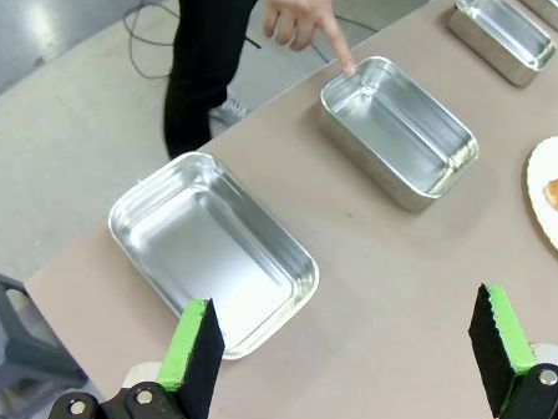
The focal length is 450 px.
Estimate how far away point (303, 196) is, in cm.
50.8
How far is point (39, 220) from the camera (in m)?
1.297
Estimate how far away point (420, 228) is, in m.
0.520
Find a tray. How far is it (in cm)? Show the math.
Pixel: (193, 231)
Opposite edges: (164, 298), (258, 205)
Apparent span = √((258 − 164)² + (298 − 205)²) = 132 px
Physical span ≈ 13.0 cm
Depth = focal length × physical span ÷ apparent span = 450 × 13.0 ÷ 132 = 44.3 cm
